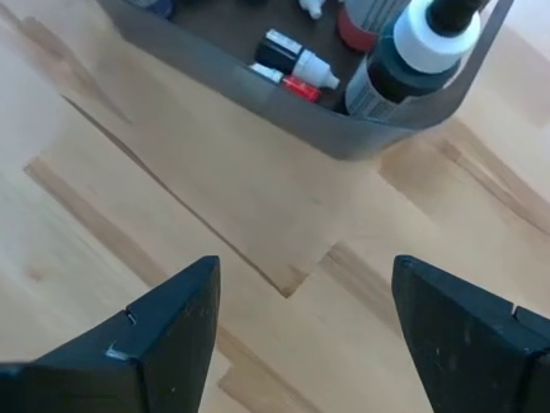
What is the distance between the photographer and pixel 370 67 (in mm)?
178

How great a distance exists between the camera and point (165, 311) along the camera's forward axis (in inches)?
2.86

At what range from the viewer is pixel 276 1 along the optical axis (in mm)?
253

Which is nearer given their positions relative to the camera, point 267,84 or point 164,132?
point 267,84

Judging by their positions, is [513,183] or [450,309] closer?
[450,309]

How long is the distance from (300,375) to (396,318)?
0.201 ft

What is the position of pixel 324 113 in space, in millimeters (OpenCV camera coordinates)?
(22, -41, 181)

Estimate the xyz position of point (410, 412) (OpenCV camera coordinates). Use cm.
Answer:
(7.3, 11.0, 21.8)

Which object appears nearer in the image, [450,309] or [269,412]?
[450,309]

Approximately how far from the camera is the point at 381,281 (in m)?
0.230

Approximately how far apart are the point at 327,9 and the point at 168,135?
12.4cm

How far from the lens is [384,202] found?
0.238 metres

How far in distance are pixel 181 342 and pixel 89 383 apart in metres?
0.029

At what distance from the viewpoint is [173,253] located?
0.225 m

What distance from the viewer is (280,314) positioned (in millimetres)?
223

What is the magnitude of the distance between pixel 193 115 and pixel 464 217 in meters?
0.168

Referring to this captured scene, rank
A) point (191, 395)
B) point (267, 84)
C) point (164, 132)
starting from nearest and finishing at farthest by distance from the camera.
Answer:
point (191, 395)
point (267, 84)
point (164, 132)

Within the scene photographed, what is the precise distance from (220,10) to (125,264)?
159 mm

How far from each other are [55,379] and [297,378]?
199 mm

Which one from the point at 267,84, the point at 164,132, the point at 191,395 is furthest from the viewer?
the point at 164,132

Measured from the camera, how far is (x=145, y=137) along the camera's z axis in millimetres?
236

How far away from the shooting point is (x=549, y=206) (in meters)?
0.244

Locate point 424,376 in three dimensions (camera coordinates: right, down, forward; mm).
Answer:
(33, 38, 91)
